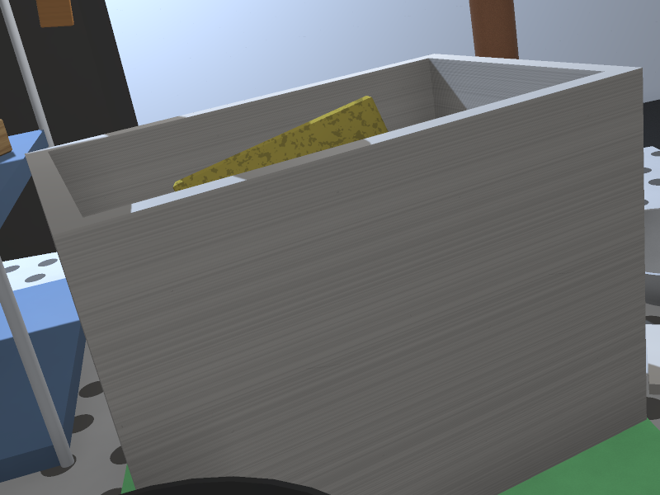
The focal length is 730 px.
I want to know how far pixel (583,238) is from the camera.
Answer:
Roughly 393 millimetres from the viewpoint.
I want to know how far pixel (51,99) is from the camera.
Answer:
Roughly 1518 millimetres from the viewpoint.
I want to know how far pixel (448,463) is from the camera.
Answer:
Roughly 396 millimetres from the viewpoint.
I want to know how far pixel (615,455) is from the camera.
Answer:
Roughly 432 millimetres from the viewpoint.
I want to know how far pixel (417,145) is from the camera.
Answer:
Roughly 334 millimetres from the viewpoint.
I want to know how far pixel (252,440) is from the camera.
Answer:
Roughly 339 millimetres from the viewpoint.
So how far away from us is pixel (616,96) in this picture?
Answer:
It's about 376 millimetres away.
